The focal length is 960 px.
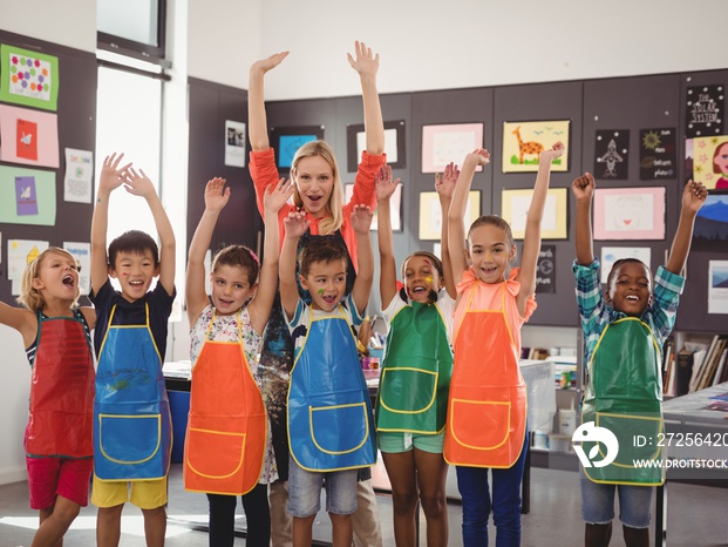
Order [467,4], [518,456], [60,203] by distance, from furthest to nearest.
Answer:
[467,4] → [60,203] → [518,456]

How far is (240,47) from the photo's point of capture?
22.1ft

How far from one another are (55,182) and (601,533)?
3601 millimetres

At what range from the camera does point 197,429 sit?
2877mm

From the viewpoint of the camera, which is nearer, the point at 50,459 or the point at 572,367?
the point at 50,459

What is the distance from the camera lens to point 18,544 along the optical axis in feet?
12.8

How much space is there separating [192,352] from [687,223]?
1554 millimetres

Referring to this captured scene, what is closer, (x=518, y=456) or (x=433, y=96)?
(x=518, y=456)

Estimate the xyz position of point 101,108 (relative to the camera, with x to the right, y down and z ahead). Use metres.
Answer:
(-1.68, -1.05, 6.12)

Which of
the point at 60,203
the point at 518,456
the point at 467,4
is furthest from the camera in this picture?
the point at 467,4

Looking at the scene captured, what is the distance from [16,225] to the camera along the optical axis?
16.5 ft

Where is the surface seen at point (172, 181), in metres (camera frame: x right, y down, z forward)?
(-1.28, -0.62, 6.42)

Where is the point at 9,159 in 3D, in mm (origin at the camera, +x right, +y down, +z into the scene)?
(-1848, -597, 4987)

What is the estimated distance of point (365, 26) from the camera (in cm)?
657

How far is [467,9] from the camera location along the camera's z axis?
622cm

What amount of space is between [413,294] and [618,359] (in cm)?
65

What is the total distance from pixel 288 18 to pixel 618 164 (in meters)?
2.63

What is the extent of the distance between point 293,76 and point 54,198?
2222 mm

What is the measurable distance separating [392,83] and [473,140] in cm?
74

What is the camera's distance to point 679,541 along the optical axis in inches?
162

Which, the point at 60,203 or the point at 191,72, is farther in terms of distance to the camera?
the point at 191,72

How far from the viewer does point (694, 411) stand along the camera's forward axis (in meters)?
2.71

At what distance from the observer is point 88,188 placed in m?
5.41
